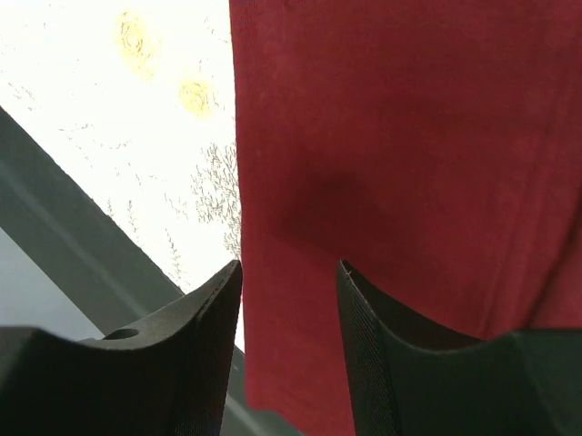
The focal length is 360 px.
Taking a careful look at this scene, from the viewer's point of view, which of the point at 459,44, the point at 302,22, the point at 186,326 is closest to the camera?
the point at 186,326

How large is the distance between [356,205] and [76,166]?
190 mm

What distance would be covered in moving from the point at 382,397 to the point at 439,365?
30mm

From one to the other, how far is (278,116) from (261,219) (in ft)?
0.174

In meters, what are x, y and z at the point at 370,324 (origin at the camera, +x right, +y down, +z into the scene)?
(0.019, 0.025, 0.086)

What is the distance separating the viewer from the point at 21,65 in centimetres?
22.0

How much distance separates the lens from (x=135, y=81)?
0.610 feet

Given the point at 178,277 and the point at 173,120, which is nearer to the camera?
the point at 173,120

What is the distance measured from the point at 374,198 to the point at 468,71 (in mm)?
59

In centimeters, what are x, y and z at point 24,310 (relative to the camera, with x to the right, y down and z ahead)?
(-27.8, 9.2, 36.7)

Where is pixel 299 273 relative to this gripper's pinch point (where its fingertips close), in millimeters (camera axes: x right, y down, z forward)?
(6, 8, 40)

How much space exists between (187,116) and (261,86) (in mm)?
47

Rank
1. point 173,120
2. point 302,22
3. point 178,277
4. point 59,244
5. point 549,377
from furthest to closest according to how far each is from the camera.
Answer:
1. point 59,244
2. point 178,277
3. point 173,120
4. point 302,22
5. point 549,377

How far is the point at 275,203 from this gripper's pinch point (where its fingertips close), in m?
0.039

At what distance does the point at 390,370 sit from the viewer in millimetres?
66

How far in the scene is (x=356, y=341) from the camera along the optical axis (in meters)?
0.100

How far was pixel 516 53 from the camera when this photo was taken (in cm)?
11.1

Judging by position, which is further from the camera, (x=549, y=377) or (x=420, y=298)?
(x=420, y=298)

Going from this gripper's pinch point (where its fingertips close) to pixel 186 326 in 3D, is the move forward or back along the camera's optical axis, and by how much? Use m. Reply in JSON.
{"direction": "back", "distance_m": 0.069}

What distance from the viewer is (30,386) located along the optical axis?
3.4 centimetres

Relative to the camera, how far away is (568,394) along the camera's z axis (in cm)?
3.0

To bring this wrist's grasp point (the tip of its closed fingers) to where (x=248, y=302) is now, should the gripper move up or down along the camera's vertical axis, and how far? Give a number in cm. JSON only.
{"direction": "down", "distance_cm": 2.8}

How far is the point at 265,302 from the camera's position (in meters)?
0.205

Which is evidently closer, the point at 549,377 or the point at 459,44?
the point at 549,377

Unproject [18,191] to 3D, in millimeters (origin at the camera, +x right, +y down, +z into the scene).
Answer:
(-217, -25, 280)

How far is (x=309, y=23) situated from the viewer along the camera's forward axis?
0.135 meters

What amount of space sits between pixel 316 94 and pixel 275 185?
48mm
